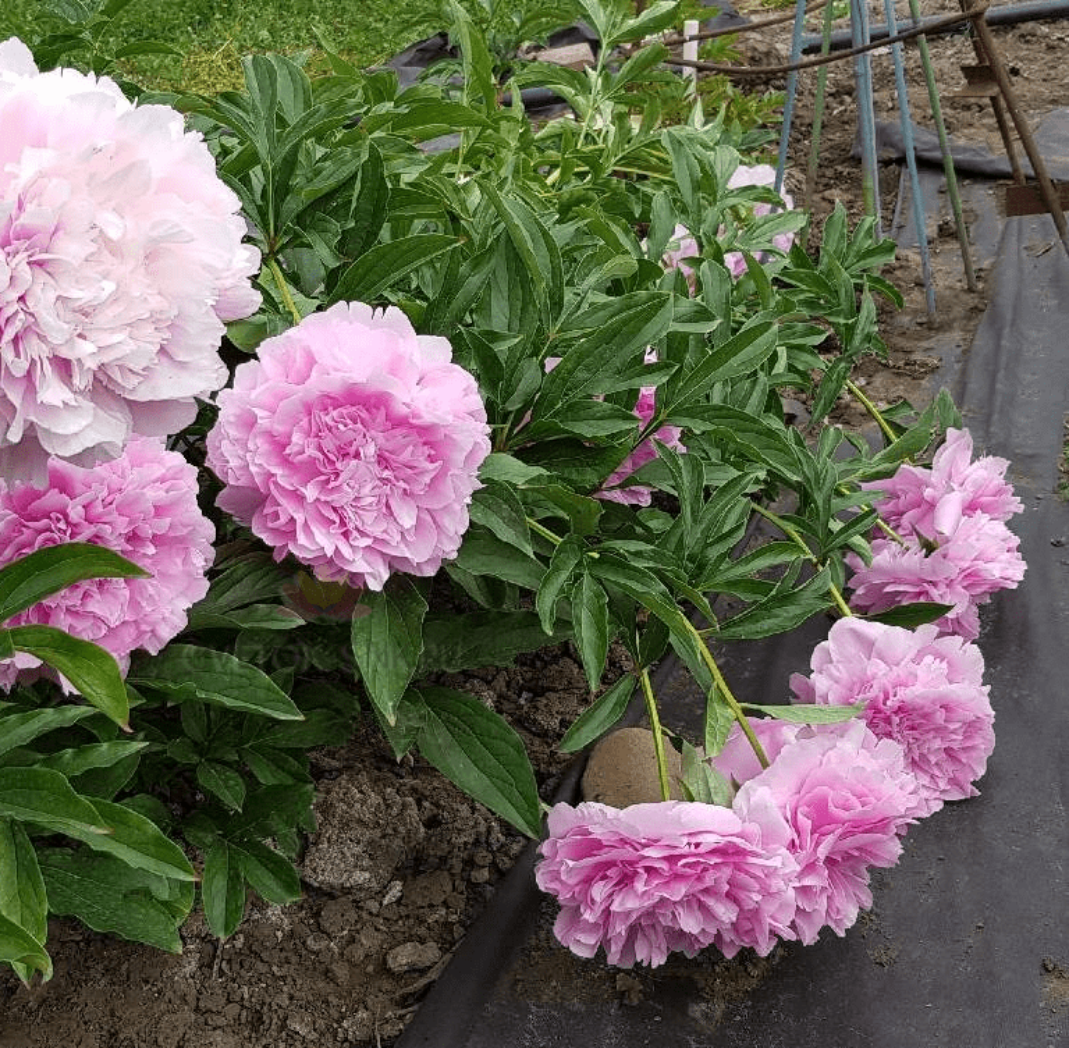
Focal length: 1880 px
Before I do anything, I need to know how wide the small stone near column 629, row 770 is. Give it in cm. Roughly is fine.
7cm.
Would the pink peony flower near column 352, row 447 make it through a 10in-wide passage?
Yes.
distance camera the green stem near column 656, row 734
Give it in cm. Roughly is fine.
113cm.
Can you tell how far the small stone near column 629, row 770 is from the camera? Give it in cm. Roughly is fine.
138cm.
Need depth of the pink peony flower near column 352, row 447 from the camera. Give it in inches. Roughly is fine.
37in.
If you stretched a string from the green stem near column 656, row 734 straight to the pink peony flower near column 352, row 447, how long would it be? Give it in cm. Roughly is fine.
29cm.
